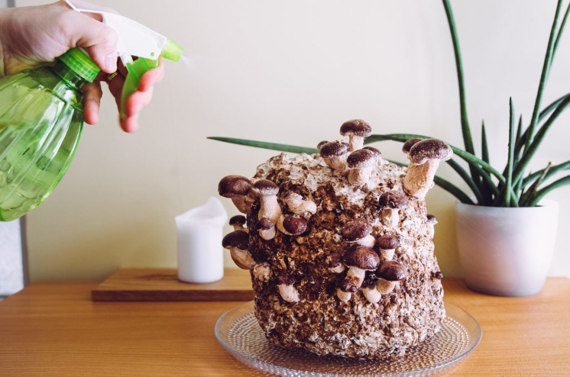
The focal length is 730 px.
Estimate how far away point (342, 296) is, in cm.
73.0
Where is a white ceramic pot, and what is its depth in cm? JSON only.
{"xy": [506, 246], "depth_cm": 95.8}
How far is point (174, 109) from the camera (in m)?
1.065
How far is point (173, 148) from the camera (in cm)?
107.3
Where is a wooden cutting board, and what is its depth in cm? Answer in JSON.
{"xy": [172, 286], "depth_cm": 99.9}
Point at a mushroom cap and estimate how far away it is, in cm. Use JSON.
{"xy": [429, 151], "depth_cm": 71.2}
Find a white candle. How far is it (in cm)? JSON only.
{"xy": [200, 243], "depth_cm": 100.0}
